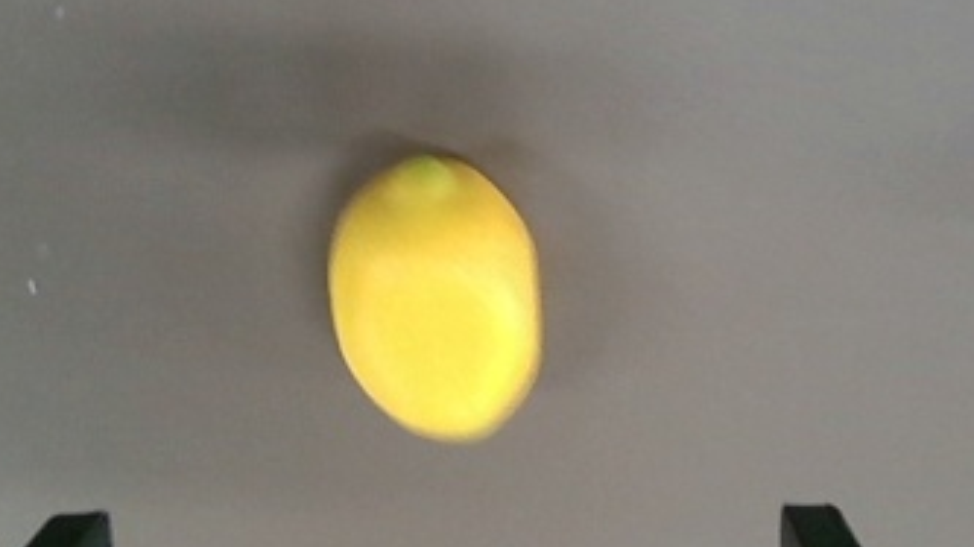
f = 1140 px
Prompt: how wide would u say the lemon is
Answer in a sentence.
Response: Edge to edge, the lemon spans 60 millimeters.

Prompt: Next: overall length of the lemon. Answer in a sentence.
Response: Physically, the lemon is about 86 millimeters in length.

